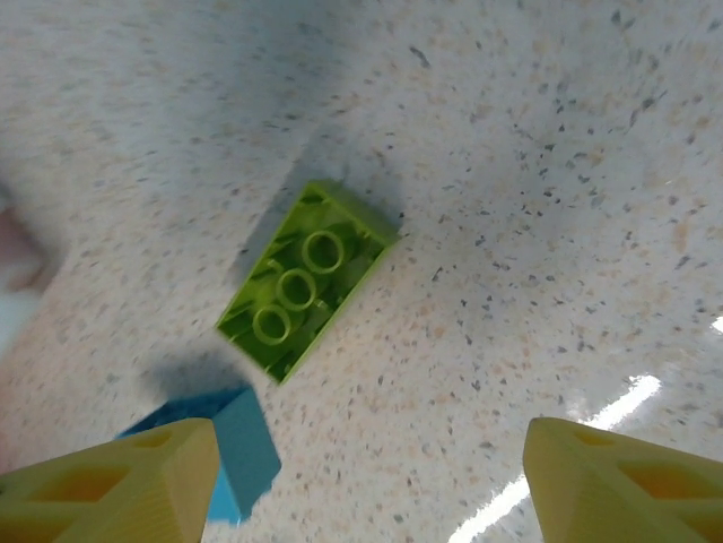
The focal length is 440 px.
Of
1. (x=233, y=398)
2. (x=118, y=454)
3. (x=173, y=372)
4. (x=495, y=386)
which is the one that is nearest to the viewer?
(x=118, y=454)

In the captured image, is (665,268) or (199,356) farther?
(199,356)

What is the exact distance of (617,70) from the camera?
122mm

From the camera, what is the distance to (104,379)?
0.680ft

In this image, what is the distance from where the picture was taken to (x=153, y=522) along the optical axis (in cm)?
6.7

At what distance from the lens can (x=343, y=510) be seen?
18.2cm

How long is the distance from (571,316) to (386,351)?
6.3cm

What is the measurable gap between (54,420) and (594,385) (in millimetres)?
250

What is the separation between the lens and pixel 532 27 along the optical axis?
125 millimetres

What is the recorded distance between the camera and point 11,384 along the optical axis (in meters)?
0.228

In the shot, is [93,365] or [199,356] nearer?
[199,356]

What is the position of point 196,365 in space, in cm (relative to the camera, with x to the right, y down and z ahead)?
(-7.2, 3.8, 18.9)

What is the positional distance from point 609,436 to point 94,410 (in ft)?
0.737

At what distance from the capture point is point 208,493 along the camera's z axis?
0.089m

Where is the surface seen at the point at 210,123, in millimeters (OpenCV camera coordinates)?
(-56, -56, 162)

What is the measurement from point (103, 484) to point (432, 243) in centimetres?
11.0

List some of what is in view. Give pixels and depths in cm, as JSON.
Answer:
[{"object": "lime green brick", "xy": [306, 282], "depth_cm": 14.2}]

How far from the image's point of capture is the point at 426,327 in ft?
0.506
